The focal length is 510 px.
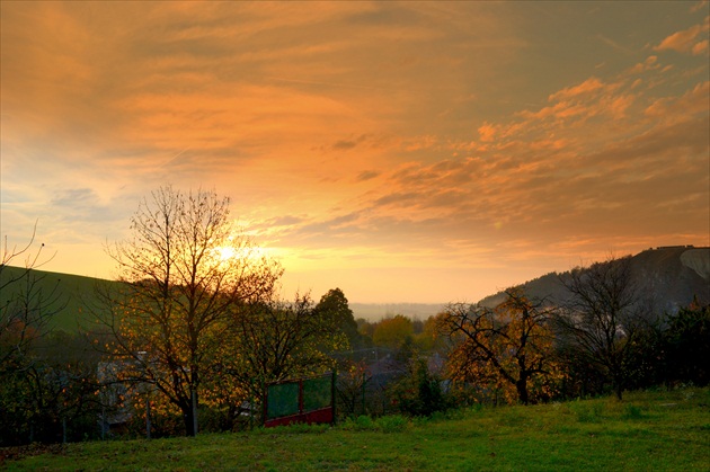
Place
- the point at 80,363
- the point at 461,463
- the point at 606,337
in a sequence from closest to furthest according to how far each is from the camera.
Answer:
the point at 461,463, the point at 606,337, the point at 80,363

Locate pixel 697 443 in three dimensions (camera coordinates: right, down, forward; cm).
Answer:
(884, 536, 1315)

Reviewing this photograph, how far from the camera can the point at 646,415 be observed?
1725 centimetres

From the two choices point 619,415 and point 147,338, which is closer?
point 619,415

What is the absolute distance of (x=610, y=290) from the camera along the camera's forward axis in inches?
885

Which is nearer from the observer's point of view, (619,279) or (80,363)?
(619,279)

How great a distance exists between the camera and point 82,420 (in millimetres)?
32719

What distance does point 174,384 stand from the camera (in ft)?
84.7

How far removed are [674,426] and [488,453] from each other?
6.40 meters

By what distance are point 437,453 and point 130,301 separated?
2032 cm

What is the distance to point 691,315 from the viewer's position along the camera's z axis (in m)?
27.2

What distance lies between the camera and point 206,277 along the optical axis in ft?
94.1

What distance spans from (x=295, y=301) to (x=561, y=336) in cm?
1735

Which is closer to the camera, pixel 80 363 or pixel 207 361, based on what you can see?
pixel 207 361

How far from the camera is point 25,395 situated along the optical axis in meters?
26.8

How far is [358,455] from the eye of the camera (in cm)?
1329

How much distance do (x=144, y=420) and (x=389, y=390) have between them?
16616mm

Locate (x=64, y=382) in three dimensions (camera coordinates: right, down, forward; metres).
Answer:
(-17.63, 8.90, 30.92)

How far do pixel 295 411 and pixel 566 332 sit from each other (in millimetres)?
14393

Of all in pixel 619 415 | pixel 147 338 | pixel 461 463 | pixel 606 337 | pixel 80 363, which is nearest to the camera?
pixel 461 463

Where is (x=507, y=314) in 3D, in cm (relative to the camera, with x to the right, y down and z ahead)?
(882, 456, 2939)

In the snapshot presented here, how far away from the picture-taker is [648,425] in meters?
15.5

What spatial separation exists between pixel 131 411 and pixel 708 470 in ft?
99.1
